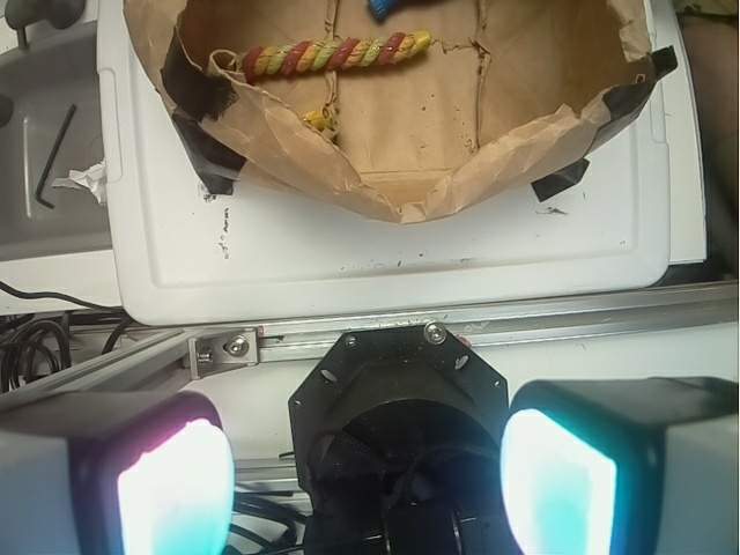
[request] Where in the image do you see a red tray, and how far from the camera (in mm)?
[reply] not found
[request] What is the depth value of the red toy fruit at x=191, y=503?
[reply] red toy fruit not found
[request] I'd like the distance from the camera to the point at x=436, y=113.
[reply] 265 mm
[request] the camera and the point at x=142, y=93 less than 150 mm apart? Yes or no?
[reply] no
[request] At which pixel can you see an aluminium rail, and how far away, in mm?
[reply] x=520, y=324, 286 mm
